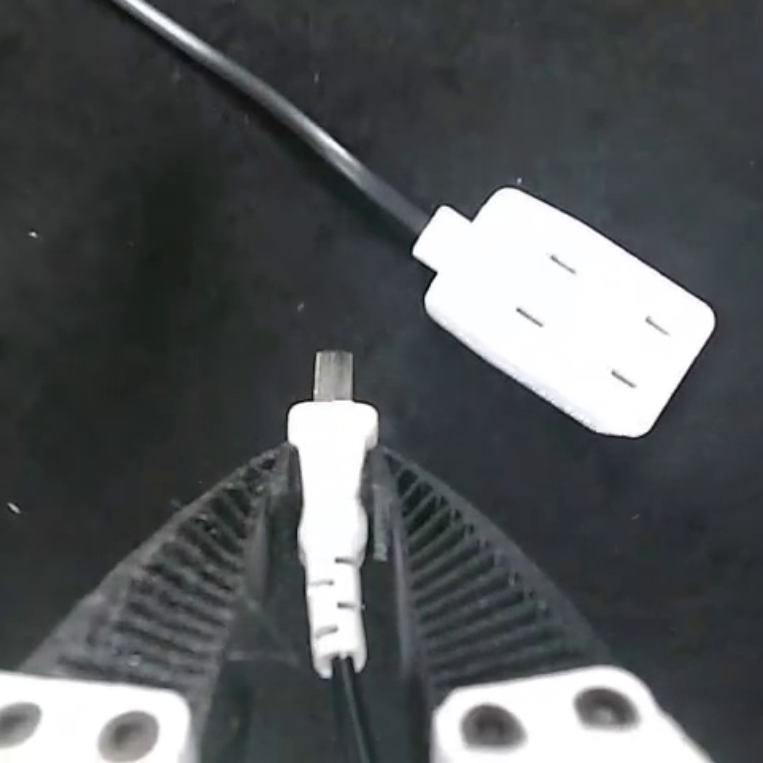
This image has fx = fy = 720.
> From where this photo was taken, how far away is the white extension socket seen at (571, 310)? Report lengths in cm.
13.5
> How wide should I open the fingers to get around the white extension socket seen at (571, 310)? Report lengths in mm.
31
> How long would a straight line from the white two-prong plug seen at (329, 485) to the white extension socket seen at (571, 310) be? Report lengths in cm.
5.5
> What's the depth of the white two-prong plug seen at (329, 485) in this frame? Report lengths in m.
0.124
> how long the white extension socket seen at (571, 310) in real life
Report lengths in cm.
5.7
